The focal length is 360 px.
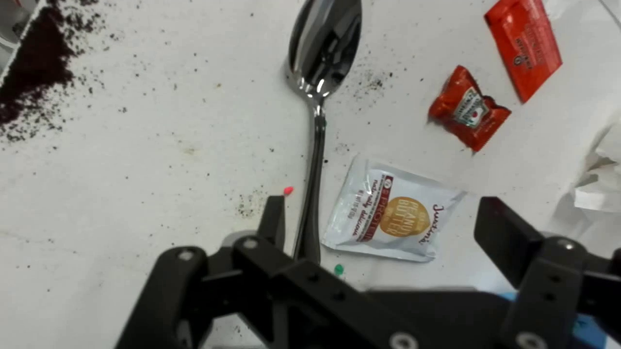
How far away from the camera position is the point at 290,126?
0.705ft

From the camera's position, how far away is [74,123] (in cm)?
17.2

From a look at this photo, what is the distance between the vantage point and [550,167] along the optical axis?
32.5cm

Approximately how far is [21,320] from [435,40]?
294 millimetres

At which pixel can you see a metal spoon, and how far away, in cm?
(317, 159), 22.8 cm

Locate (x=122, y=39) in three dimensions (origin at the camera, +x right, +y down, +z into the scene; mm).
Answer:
(-90, -64, 168)

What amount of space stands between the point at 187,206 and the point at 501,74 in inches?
9.47

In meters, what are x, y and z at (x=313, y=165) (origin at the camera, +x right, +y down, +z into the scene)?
(0.000, -0.007, 0.228)

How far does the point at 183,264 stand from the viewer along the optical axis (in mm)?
102

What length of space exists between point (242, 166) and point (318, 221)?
0.222 ft

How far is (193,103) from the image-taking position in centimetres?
18.9

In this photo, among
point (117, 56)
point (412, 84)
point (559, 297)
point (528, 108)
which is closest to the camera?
point (559, 297)

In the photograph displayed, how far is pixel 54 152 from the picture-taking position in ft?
0.566

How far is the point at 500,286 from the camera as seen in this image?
35.7 centimetres

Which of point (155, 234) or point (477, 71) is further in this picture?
point (477, 71)

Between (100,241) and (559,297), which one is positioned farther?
(100,241)

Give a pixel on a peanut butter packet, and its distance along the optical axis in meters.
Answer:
[398, 213], 0.262 meters

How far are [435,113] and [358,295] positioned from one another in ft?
0.635

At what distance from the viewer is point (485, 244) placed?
15.2cm
